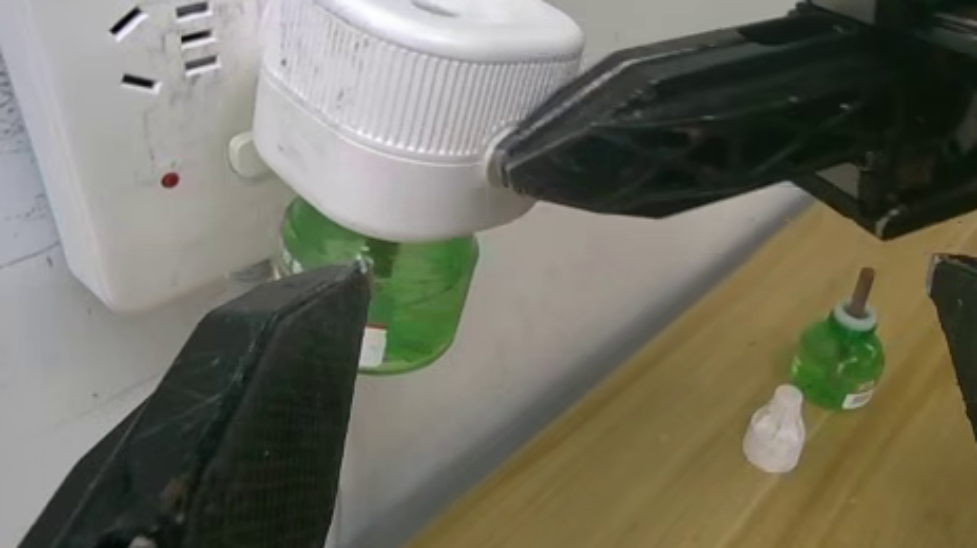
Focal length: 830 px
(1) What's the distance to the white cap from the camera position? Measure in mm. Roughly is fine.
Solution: About 374 millimeters
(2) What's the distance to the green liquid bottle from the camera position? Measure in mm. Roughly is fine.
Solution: About 169 millimeters
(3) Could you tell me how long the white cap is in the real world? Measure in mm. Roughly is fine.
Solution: About 37 millimeters
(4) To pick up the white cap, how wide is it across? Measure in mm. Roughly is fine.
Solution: About 25 millimeters
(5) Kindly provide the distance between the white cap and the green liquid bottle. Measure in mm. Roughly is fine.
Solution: About 254 millimeters
